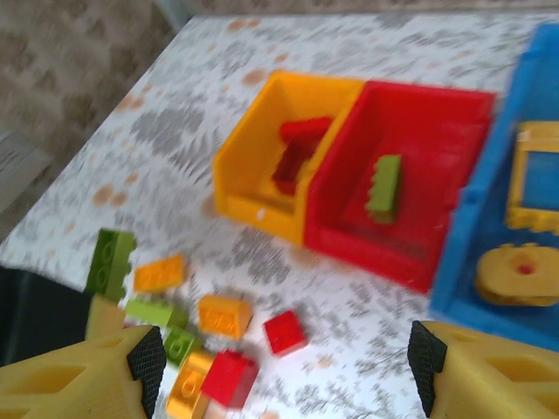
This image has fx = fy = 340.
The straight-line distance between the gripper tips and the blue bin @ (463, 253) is 16.7 cm.
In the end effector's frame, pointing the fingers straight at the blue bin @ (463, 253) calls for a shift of 11.5 cm right and 4.5 cm down.
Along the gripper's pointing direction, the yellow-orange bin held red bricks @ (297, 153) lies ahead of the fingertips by 33.5 cm.
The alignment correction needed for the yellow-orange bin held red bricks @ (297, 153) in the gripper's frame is 2.0 cm right and 4.2 cm down.
